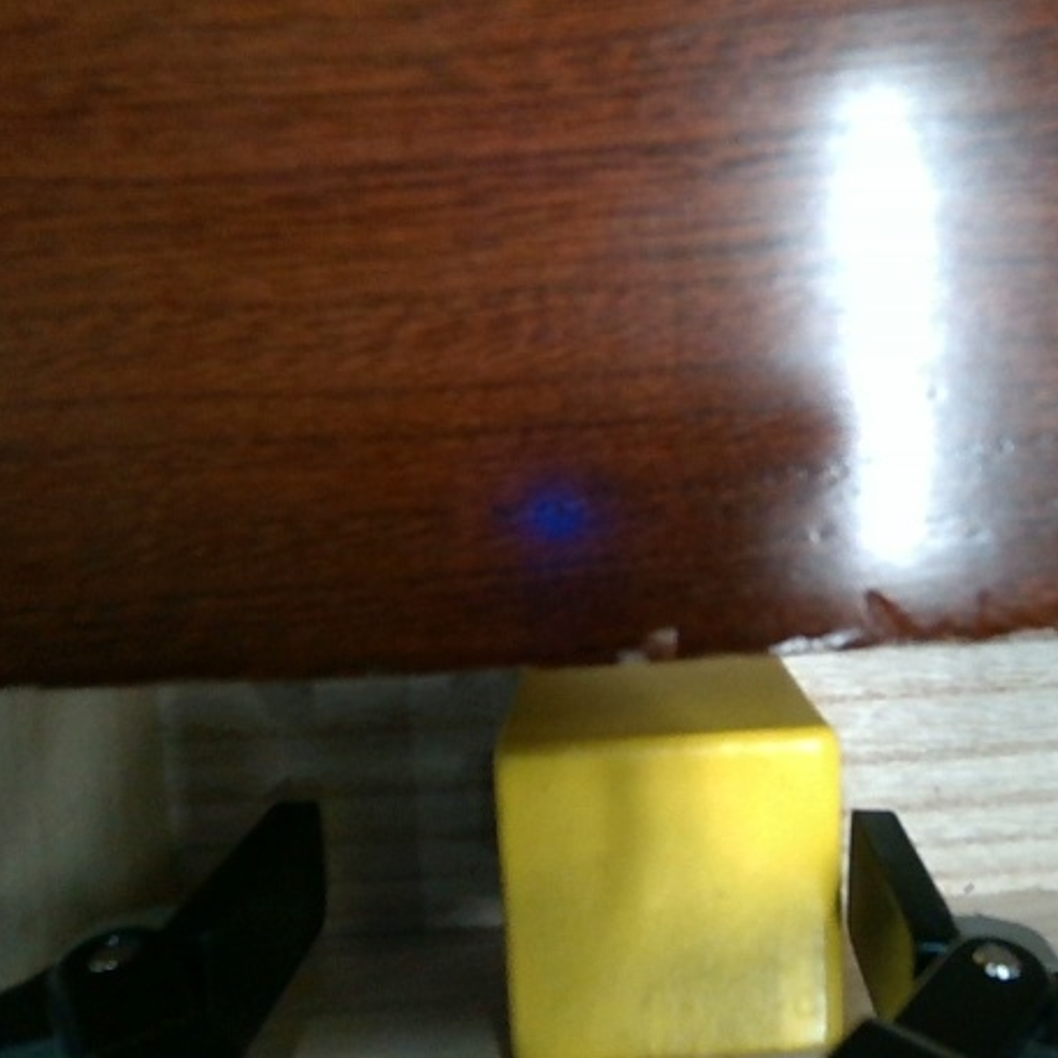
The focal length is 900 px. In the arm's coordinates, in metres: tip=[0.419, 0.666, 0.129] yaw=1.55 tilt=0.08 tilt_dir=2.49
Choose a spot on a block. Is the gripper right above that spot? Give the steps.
Block: pixel (667, 850)
Where the gripper would land: (594, 831)
Error right in the picture ≈ 0.011 m
Error up in the picture ≈ 0.011 m, after correcting for the viewing angle (in raw pixels, the point is below the landing spot)
Picture right, in the arm's axes = (cos(yaw), sin(yaw)) = (cos(1.55), sin(1.55)) = (0.021, 1.000)
Picture up, in the arm's axes = (-sin(yaw), cos(yaw)) = (-1.000, 0.021)
Move = error right × picture right + error up × picture up = 0.011 × (0.021, 1.000) + 0.011 × (-1.000, 0.021) = (-0.011, 0.011) m
New position = tip + move = (0.419, 0.666) + (-0.011, 0.011) = (0.408, 0.677) m
Length of the move = √((-0.011)² + 0.011²) = 0.016 m
Lined up (within 0.02 m)? 0.016 < 0.02, so yes
